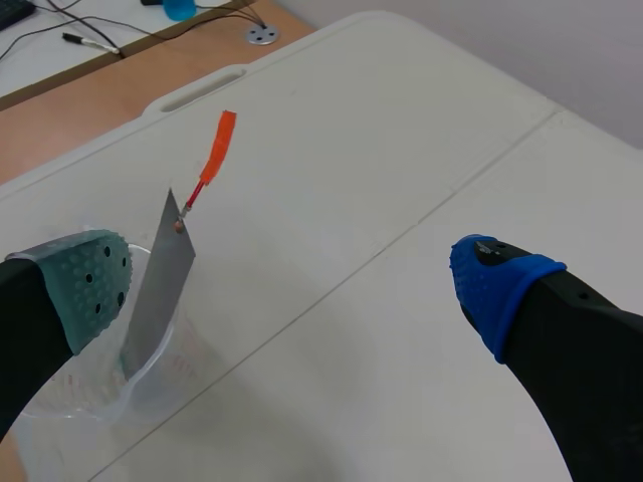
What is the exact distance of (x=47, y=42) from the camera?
78.9 centimetres

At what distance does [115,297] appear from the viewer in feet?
0.34

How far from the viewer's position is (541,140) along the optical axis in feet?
1.24

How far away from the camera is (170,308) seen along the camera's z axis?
7.52 inches

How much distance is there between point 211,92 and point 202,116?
0.113 ft

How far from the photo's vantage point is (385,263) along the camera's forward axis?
312mm

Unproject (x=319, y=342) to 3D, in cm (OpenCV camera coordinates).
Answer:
(-0.5, 7.4, 28.0)

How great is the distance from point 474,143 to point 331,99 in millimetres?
151

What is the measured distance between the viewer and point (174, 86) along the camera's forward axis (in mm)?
736

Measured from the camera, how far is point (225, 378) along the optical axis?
266mm

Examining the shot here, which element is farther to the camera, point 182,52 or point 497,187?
point 182,52

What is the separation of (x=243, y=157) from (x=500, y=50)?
424 millimetres

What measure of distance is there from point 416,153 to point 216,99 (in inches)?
8.35

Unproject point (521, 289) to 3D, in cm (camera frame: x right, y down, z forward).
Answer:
(4.2, 1.1, 8.5)

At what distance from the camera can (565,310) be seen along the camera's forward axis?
0.07 m

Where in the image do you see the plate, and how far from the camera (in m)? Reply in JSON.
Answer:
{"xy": [159, 291], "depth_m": 0.200}

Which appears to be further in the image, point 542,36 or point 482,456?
point 542,36

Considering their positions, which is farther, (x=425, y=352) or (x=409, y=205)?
(x=409, y=205)
